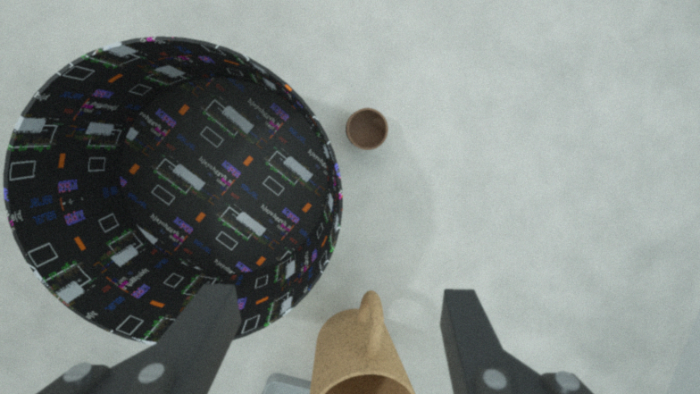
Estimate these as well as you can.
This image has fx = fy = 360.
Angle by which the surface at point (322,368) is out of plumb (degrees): 3°
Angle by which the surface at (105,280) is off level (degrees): 87°
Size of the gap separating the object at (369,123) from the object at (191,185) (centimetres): 2.0 cm
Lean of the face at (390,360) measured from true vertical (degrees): 4°
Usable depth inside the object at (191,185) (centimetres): 9.7 cm
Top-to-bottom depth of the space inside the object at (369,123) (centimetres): 1.7 cm
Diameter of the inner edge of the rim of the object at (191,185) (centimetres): 17.5 cm
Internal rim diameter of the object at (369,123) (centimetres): 3.0 cm
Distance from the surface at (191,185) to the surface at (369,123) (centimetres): 15.5 cm
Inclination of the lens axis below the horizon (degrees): 79°
